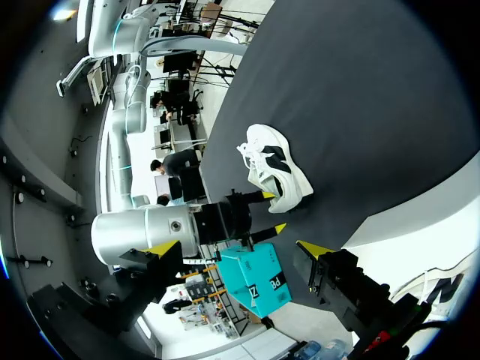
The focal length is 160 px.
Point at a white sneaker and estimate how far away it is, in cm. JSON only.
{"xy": [274, 172], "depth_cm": 37.7}
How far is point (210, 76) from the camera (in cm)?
253.5
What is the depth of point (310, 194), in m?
0.386
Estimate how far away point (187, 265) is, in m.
2.233
